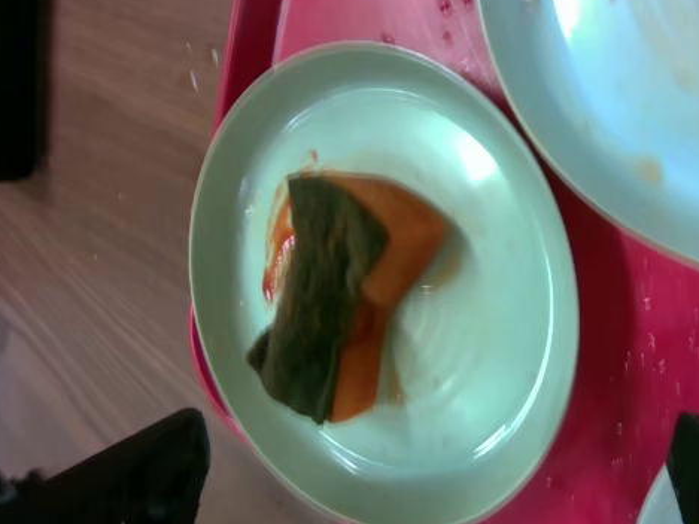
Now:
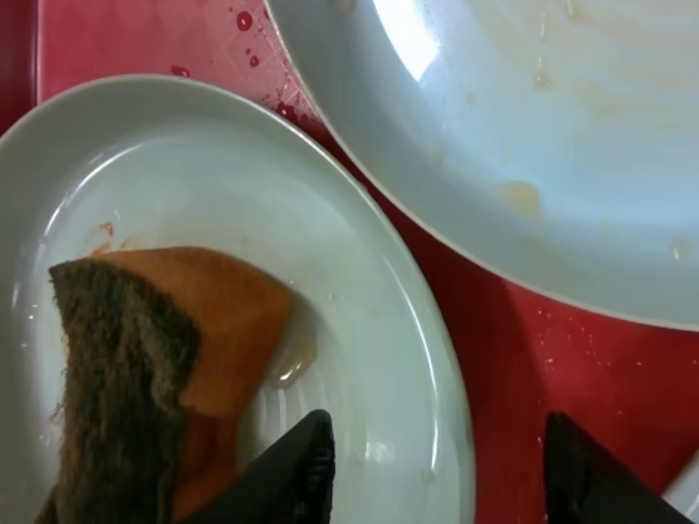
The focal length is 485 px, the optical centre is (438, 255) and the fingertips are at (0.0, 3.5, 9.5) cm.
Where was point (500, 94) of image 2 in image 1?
[644, 84]
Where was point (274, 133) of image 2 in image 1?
[457, 93]
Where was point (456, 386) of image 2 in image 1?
[570, 310]
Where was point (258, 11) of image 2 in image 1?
out of view
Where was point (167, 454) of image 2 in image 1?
[342, 324]
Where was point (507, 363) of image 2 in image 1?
[611, 299]
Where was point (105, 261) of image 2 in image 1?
[325, 176]
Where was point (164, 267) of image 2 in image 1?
[364, 186]
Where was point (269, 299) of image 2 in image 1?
[432, 223]
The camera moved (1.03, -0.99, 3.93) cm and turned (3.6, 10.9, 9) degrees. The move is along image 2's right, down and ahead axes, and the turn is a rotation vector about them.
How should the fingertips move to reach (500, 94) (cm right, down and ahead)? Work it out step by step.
Same point in image 1: (644, 84)
Lens distortion: small, but the parallax is too slight for a reliable depth
Depth ~ 11.2 cm
Right of the camera = (x - centre x) * depth / focal length = (500 - 438) * 11.2 / 485 = 1.4 cm
Down from the camera = (y - centre y) * depth / focal length = (94 - 255) * 11.2 / 485 = -3.7 cm
Offset = (right, down, depth) - fingertips = (1.4, -3.7, 11.2) - (0.0, 3.5, 9.5) = (1.4, -7.2, 1.7) cm
Between the fingers? no
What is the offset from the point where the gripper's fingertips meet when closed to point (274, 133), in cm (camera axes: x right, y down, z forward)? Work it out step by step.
Same point in image 1: (457, 93)
Lens distortion: small
Without the rotation = (457, 93) rotated by (-3.6, -10.9, -9) degrees = (342, 130)
Parallax in x = 342 - 274 = 68 px
Pixels from centre = 342 - 438 = -96 px
Depth = (focal length * move right - pixels from centre * move ahead) / parallax = (485 * 1.03 - (-96) * 3.93) / 68 = (499.55 - (-377.28)) / 68 = 876.83 / 68 = 12.9 cm
Right of the camera = (x - centre x) * depth / focal length = (274 - 438) * 12.9 / 485 = -4.4 cm
Down from the camera = (y - centre y) * depth / focal length = (133 - 255) * 12.9 / 485 = -3.2 cm
Offset = (right, down, depth) - fingertips = (-4.4, -3.2, 12.9) - (0.0, 3.5, 9.5) = (-4.4, -6.7, 3.4) cm
Between the fingers? no
